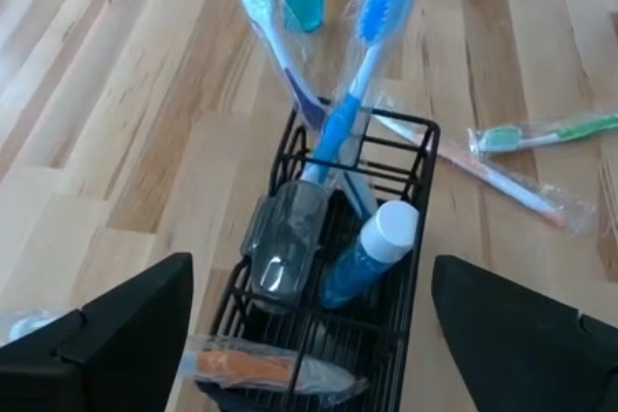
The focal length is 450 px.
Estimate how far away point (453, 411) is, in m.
0.24
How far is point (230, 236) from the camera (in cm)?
30.7
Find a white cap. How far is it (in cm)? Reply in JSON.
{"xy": [387, 234], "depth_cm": 19.0}
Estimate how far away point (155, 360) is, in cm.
8.2
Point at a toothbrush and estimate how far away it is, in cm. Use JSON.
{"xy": [504, 139], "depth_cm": 32.2}
